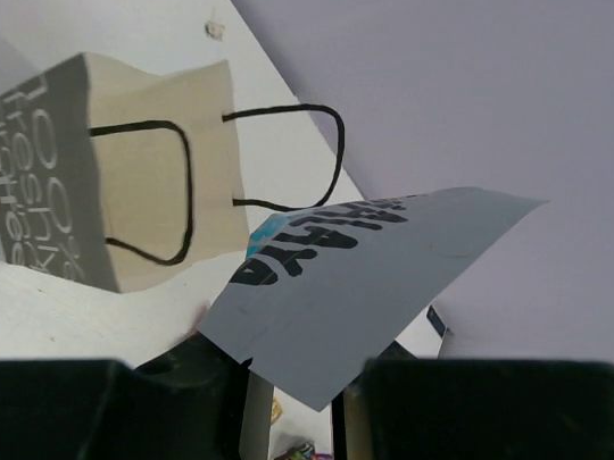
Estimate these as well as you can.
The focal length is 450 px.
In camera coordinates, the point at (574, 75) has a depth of 457 millimeters.
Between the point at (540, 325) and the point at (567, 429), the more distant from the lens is the point at (540, 325).
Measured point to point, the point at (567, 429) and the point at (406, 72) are 572 millimeters apart.
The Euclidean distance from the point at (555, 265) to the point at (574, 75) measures 356 millimeters.
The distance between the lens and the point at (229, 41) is 567 millimeters.
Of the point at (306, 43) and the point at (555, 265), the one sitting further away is the point at (555, 265).
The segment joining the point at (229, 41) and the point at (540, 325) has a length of 778 millimeters.
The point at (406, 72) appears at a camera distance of 552 millimeters.
